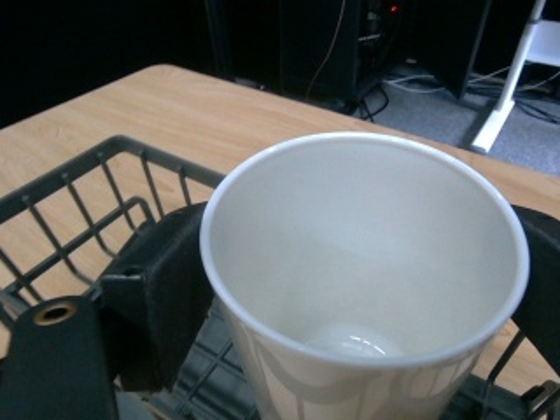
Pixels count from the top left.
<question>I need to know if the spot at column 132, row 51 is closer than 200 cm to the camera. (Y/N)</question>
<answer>Y</answer>
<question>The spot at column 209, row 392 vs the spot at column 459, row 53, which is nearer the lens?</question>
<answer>the spot at column 209, row 392</answer>
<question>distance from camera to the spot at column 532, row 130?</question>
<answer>139.2 cm</answer>
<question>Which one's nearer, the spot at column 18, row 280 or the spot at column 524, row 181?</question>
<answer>the spot at column 18, row 280</answer>
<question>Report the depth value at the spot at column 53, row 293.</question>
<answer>26.5 cm</answer>
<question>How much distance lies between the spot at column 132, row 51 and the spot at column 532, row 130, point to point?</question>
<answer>146.1 cm</answer>
